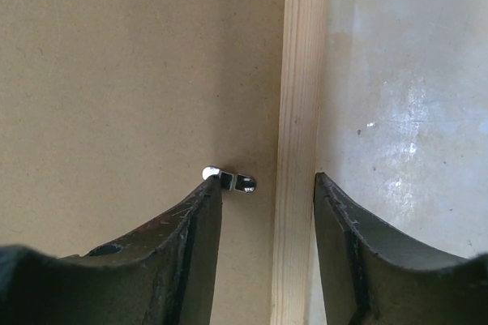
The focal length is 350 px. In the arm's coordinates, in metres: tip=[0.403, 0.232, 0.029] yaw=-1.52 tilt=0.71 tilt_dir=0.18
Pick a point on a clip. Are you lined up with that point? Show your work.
Clip: pixel (230, 180)
Where the gripper would land, going straight down: (270, 176)
Offset right in the image ≈ -0.018 m
Offset up in the image ≈ -0.001 m
Image right, in the arm's axes = (cos(yaw), sin(yaw)) = (cos(-1.52), sin(-1.52)) = (0.051, -0.999)
Image up, in the arm's axes = (-sin(yaw), cos(yaw)) = (0.999, 0.051)
Move = offset right × image right + offset up × image up = -0.018 × (0.051, -0.999) + (-0.001) × (0.999, 0.051) = (-0.002, 0.018) m
Target = tip + move = (0.403, 0.232) + (-0.002, 0.018) = (0.401, 0.250) m
Length of the move = √((-0.002)² + 0.018²) = 0.018 m
Lined up (within 0.02 m)? 0.018 < 0.02, so yes
